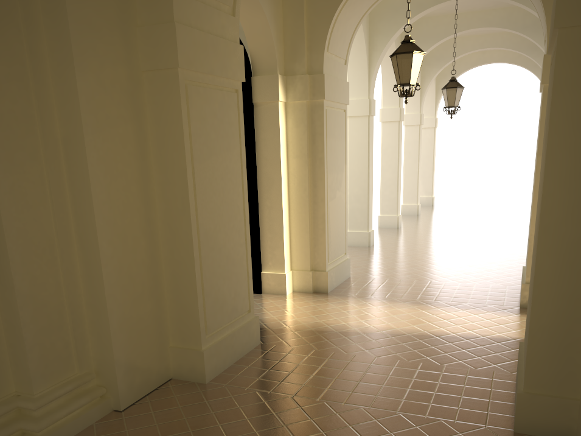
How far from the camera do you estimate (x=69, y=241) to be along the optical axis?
5.46m

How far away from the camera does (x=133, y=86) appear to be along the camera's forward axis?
5.97m

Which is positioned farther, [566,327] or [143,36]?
[143,36]

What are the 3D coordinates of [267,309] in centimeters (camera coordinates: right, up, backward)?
(-40, -162, -943)

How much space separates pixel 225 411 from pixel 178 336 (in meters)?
1.28

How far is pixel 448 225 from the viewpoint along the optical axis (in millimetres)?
19137

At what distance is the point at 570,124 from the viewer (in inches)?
179

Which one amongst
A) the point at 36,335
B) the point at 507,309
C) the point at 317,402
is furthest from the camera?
the point at 507,309

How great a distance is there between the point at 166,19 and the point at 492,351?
5.65 m

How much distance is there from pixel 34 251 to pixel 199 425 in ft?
7.68

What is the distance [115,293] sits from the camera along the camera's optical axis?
221 inches

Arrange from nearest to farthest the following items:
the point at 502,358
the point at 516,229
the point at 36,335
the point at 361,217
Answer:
the point at 36,335 < the point at 502,358 < the point at 361,217 < the point at 516,229

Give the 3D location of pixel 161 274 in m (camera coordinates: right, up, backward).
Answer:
(-1.53, -0.67, -6.34)

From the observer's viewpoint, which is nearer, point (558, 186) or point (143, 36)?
point (558, 186)

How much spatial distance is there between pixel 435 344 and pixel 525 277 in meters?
2.65

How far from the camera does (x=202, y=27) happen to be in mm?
6382

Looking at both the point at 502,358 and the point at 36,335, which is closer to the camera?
the point at 36,335

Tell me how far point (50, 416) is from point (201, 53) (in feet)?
13.6

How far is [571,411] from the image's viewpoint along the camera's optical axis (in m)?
4.68

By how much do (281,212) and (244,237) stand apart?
2.96m

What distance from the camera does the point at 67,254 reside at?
5.43 meters

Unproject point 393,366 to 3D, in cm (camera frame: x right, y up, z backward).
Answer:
(133, -189, -662)

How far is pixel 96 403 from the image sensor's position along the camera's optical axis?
552 cm
